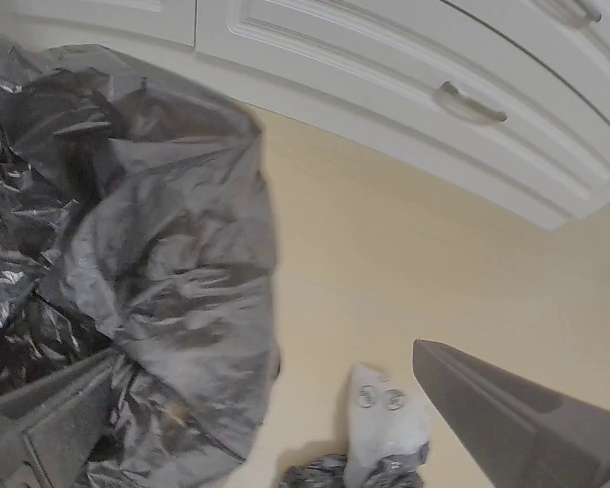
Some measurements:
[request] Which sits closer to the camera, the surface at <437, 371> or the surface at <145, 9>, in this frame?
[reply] The surface at <437, 371>
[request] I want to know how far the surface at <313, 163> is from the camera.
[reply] 43.7 centimeters
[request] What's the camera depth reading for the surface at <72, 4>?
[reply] 27.3 centimeters
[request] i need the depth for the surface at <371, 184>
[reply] 45.5 centimeters
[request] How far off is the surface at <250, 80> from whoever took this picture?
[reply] 39.4 centimeters
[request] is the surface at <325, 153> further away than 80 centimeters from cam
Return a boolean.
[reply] False
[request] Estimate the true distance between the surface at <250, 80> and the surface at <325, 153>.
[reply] 16.5 centimeters
